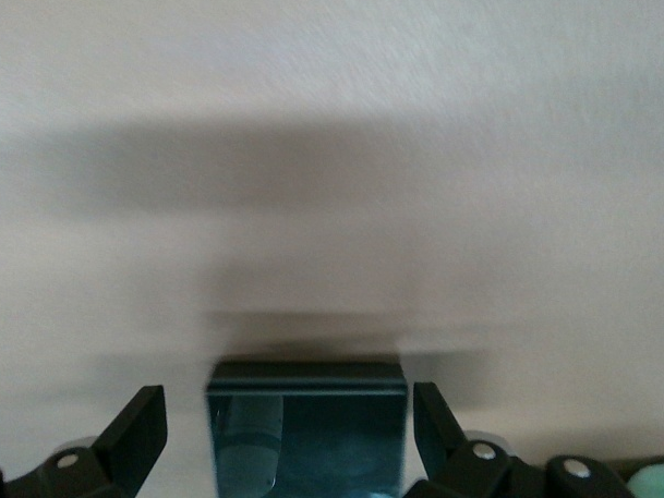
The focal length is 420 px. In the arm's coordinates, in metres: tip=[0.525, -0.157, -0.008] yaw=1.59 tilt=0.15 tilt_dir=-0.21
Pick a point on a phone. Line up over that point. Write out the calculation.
Phone: pixel (306, 426)
Going straight down, the gripper lands at: (290, 391)
Offset right in the picture: about 0.007 m
Offset up in the picture: about -0.004 m
Picture right, in the arm's axes = (cos(yaw), sin(yaw)) = (cos(1.59), sin(1.59)) = (-0.019, 1.000)
Picture up, in the arm's axes = (-sin(yaw), cos(yaw)) = (-1.000, -0.019)
Move = offset right * picture right + offset up * picture up = 0.007 * (-0.019, 1.000) + (-0.004) * (-1.000, -0.019) = (0.004, 0.007) m
New position = tip + move = (0.525, -0.157) + (0.004, 0.007) = (0.529, -0.150) m
Distance to move = sqrt(0.004^2 + 0.007^2) = 0.008 m
Lined up before moving (within 0.02 m)? 0.008 < 0.02, so yes
